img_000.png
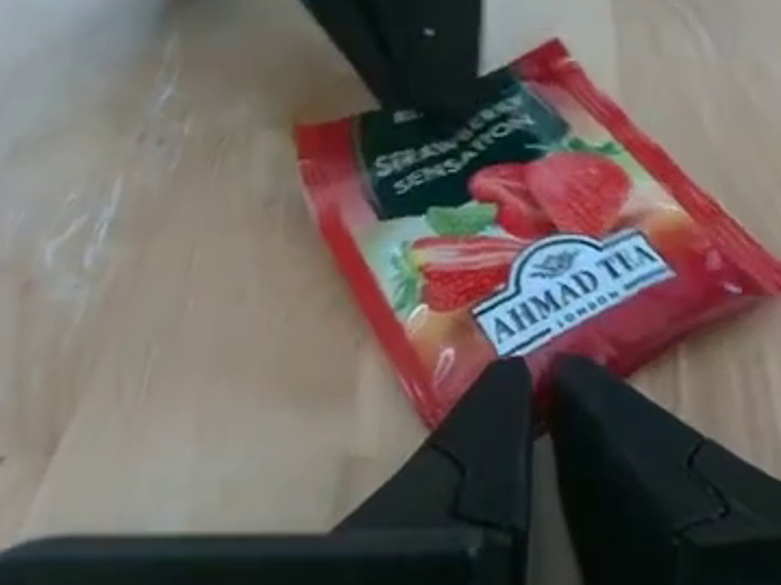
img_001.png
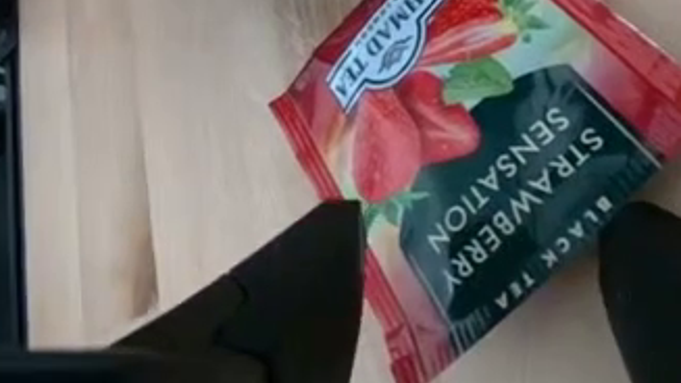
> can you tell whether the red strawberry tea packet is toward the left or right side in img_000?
right
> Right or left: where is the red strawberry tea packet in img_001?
right
